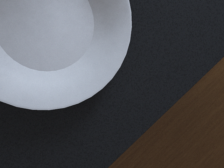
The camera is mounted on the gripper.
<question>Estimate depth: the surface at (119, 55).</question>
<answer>Estimated at 27.8 centimeters.</answer>
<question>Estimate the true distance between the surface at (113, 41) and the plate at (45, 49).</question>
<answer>That's roughly 8.6 centimeters.</answer>
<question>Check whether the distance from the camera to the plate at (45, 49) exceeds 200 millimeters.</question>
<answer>Yes</answer>
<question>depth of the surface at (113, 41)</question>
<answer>I'd estimate 27.9 centimeters.</answer>
